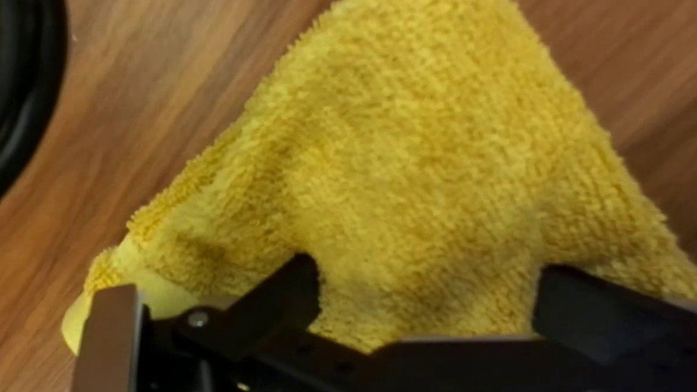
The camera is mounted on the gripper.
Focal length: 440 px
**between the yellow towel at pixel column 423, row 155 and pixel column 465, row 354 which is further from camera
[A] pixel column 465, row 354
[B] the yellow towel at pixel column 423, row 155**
B

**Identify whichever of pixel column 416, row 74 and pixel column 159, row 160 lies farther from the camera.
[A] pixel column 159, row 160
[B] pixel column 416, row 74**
A

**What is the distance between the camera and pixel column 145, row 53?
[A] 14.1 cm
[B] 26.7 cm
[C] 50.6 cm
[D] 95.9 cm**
A

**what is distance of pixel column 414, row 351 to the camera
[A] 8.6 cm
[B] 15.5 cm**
A

